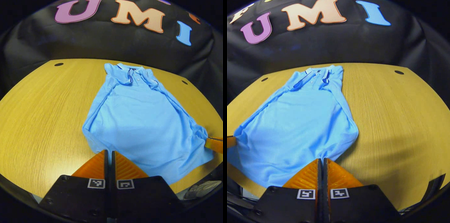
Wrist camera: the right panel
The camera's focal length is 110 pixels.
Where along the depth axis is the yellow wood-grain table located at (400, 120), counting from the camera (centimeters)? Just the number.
24.4
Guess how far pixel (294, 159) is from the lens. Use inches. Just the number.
6.9
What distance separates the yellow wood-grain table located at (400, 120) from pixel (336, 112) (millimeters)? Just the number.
177
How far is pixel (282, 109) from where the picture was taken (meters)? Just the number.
0.294
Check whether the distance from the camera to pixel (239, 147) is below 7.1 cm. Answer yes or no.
No.
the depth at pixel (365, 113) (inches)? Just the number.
10.5
